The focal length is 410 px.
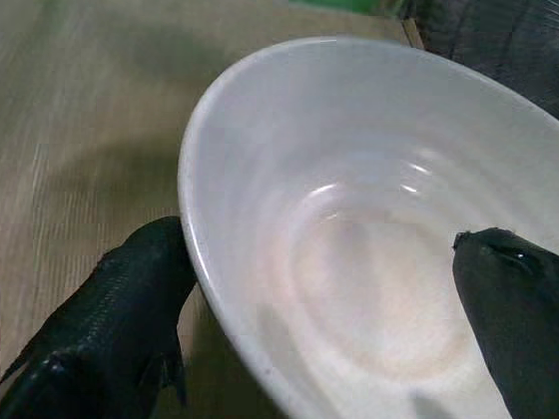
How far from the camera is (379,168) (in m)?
0.17

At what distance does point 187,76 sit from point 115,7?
65 mm

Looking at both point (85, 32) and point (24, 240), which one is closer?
point (24, 240)

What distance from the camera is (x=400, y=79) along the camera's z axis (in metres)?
0.15

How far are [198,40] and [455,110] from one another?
5.92 inches

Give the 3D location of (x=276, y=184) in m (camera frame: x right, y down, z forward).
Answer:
(-0.001, -0.009, 0.145)

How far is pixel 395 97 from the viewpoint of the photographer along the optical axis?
6.23 inches

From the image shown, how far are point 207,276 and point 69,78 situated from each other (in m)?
0.16

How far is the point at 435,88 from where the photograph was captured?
156mm

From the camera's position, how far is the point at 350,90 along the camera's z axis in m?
0.15

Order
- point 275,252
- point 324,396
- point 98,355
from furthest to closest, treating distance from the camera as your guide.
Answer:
1. point 275,252
2. point 324,396
3. point 98,355

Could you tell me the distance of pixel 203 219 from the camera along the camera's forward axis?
9.1cm

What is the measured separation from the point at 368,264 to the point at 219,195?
6.8 cm

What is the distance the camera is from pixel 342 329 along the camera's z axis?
0.446 ft

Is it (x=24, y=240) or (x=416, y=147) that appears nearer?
(x=24, y=240)

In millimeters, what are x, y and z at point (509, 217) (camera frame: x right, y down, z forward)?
(91, 3, 157)

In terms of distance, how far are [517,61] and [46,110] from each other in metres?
0.43

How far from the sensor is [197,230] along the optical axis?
0.278 feet

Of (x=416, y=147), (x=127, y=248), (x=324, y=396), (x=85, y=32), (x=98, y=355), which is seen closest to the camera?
(x=98, y=355)

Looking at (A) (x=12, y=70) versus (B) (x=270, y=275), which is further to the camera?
(A) (x=12, y=70)

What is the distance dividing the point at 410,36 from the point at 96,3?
21.8 cm

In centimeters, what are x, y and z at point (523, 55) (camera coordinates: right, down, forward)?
(24.6, -15.6, 39.7)

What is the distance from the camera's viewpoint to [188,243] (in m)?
0.08
